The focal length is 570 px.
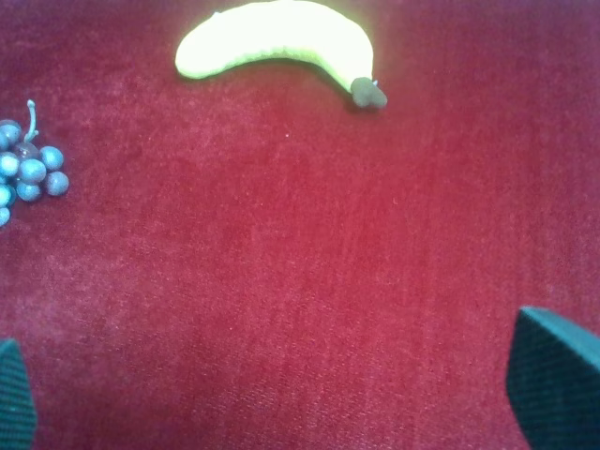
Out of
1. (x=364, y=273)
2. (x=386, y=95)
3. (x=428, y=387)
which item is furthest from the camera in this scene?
(x=386, y=95)

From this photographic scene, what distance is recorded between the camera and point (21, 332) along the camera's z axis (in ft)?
1.29

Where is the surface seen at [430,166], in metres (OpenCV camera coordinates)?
(0.099, -0.056, 0.456)

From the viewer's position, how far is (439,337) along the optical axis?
379 millimetres

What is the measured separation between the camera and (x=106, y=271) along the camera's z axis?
41.7cm

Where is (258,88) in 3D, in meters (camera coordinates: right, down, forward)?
(-0.042, -0.132, 0.511)

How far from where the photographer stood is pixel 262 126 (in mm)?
487

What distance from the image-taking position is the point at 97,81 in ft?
1.72

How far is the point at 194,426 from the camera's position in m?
0.36

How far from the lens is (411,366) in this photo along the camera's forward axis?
370mm

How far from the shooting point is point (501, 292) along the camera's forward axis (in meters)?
0.40

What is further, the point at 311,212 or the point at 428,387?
the point at 311,212

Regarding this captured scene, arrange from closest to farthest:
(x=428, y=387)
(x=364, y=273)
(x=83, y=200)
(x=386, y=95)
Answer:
1. (x=428, y=387)
2. (x=364, y=273)
3. (x=83, y=200)
4. (x=386, y=95)

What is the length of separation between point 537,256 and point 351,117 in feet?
0.61

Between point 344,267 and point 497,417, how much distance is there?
0.451 ft

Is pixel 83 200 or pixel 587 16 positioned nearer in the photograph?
pixel 83 200

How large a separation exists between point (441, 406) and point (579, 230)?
171 mm

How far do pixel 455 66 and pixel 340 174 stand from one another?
0.16 m

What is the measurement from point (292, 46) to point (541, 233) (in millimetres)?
262

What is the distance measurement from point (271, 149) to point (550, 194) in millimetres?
220

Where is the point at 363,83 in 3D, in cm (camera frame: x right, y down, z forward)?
(4.7, -12.5, 47.0)

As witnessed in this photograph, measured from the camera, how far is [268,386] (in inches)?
14.45

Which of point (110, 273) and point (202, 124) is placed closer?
point (110, 273)
